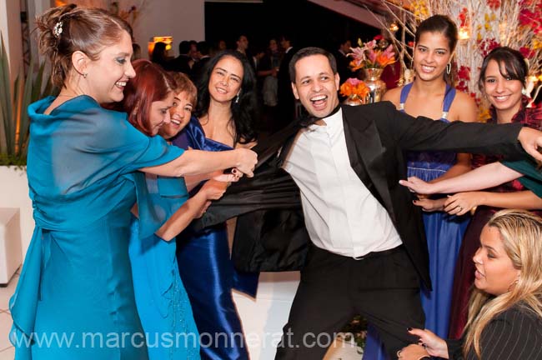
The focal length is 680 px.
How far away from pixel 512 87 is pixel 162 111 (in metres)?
1.54

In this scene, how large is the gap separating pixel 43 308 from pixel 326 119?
4.35ft

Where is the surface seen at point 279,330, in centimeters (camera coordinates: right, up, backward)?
(5, -84, -377)

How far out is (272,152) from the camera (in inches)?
114

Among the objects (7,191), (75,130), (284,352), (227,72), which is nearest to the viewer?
(75,130)

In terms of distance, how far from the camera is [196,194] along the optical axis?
303 centimetres

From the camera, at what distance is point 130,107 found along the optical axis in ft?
8.43

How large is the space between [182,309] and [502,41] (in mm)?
2246

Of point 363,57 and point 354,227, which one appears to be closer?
point 354,227

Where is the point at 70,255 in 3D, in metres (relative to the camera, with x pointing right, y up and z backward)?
(-0.63, -0.24, -2.13)

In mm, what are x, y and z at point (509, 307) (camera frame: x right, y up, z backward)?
(737, -395, -2088)

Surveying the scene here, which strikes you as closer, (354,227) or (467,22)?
(354,227)

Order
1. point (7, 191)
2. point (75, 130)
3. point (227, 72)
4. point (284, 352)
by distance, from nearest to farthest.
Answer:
1. point (75, 130)
2. point (284, 352)
3. point (227, 72)
4. point (7, 191)

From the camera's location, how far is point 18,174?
17.1ft

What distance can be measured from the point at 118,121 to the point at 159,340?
107 cm

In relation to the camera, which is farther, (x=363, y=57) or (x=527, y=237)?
(x=363, y=57)

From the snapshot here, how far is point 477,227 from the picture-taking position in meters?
3.01

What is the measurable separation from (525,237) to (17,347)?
5.52 feet

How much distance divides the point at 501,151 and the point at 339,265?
0.79 meters

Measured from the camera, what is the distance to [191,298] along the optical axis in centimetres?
331

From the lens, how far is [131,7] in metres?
12.5

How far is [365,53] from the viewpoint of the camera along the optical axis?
3857mm

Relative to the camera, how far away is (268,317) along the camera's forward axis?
3.77 meters
